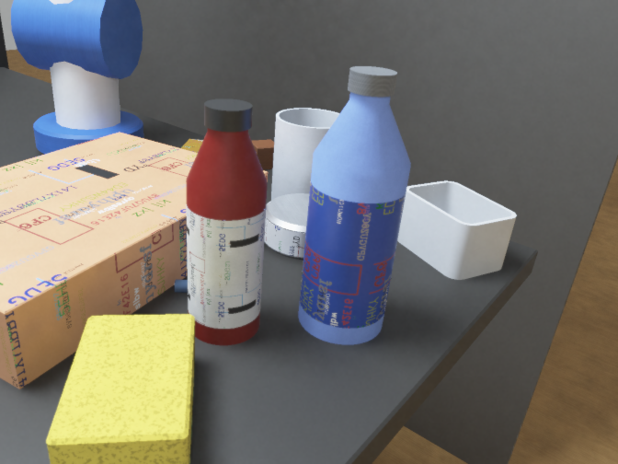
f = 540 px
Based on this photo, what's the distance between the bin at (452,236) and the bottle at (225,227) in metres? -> 0.231 meters or so.
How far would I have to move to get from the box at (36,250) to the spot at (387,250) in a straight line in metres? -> It comes to 0.243 meters.
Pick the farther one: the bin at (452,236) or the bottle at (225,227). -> I think the bin.
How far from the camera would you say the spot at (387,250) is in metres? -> Close to 0.377 meters.
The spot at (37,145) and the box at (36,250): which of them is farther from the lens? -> That's the spot at (37,145).
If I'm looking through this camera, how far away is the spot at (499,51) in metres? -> I'd say 0.814 meters.
